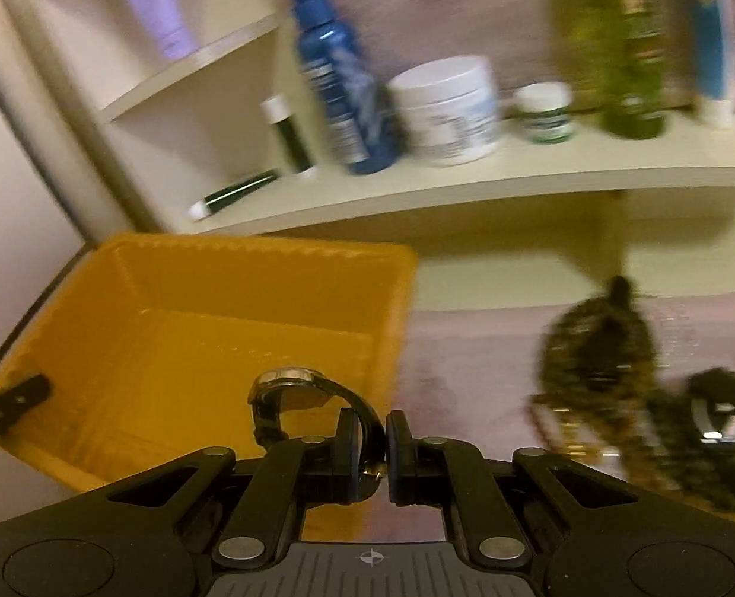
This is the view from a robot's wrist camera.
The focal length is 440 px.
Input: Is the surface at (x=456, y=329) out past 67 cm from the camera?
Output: No
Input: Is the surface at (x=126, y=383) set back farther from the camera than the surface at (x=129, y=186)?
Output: No
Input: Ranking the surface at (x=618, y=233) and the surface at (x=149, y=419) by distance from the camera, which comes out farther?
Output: The surface at (x=149, y=419)
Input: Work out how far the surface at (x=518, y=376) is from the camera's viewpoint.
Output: 25.4 cm
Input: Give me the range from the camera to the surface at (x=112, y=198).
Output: 44.7 cm
